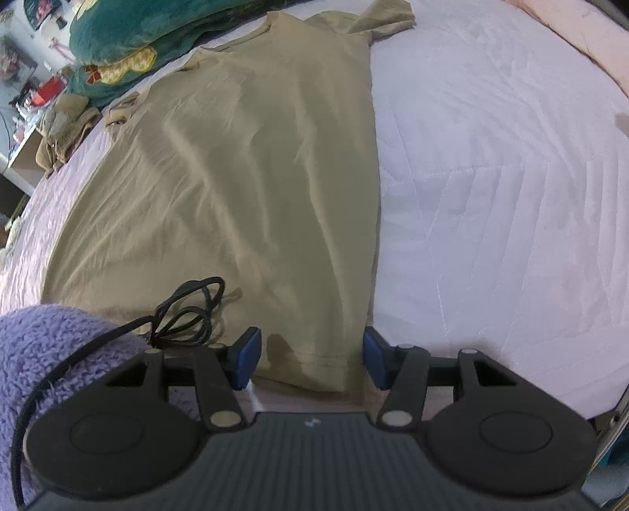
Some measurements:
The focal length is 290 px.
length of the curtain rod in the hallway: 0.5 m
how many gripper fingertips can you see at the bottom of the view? two
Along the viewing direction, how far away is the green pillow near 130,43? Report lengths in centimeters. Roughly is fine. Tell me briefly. The depth is 48 cm.
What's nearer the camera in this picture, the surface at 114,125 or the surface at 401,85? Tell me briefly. It looks like the surface at 401,85 is nearer.
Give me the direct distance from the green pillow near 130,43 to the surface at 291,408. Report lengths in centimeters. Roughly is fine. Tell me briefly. Roughly 86 cm in a straight line.
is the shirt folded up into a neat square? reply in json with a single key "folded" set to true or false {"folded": false}
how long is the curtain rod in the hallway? the curtain rod in the hallway is 0.5 m long.
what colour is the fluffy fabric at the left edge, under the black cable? light purple
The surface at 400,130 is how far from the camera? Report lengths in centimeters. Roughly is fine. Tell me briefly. That's 21 cm.
